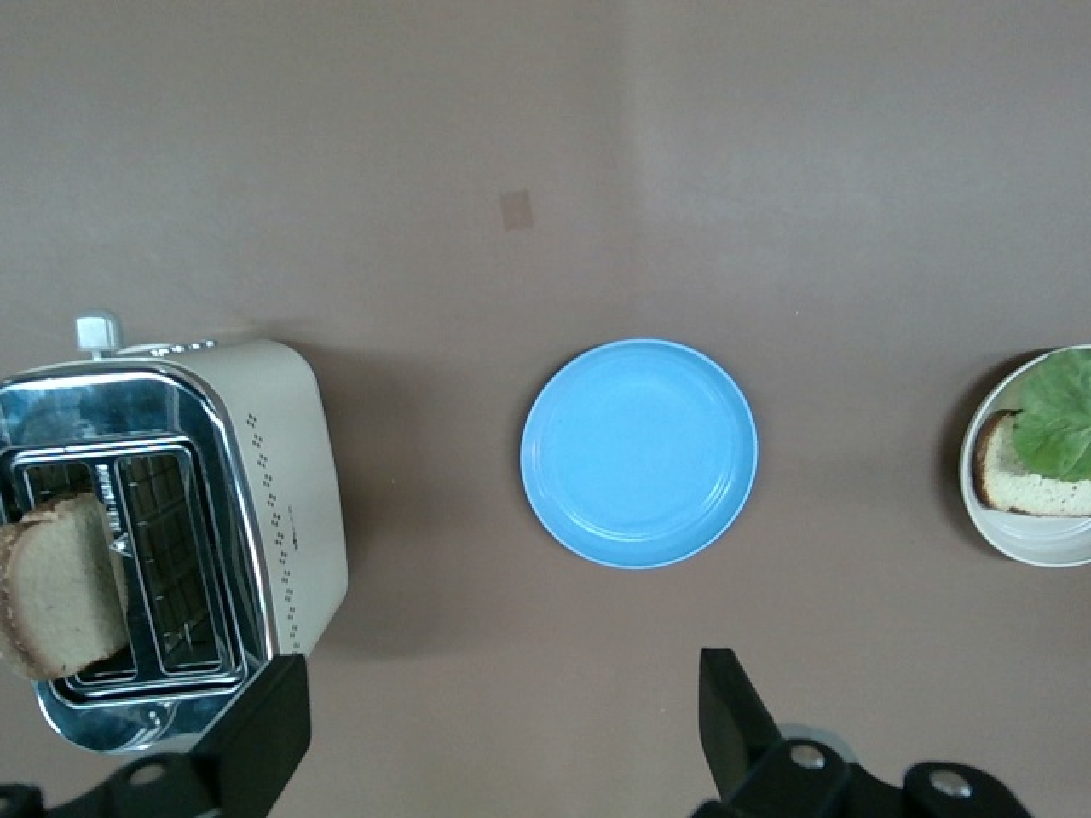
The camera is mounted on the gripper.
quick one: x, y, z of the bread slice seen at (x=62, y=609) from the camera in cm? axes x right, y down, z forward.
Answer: -28.0, 11.0, 37.4
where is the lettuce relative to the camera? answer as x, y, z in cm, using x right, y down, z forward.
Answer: 42.0, 1.6, 55.0
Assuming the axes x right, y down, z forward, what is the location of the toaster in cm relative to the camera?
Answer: -20.3, 1.5, 37.8
